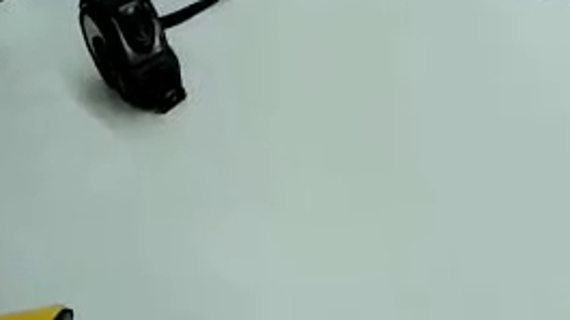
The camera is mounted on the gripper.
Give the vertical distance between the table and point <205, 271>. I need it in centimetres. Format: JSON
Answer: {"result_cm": 0.0}
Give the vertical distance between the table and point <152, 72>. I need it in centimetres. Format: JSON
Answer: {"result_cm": 2.9}
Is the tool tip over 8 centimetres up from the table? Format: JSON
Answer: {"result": false}
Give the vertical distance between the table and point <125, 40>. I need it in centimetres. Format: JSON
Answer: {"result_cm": 5.6}
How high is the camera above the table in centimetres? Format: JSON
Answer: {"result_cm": 18.7}
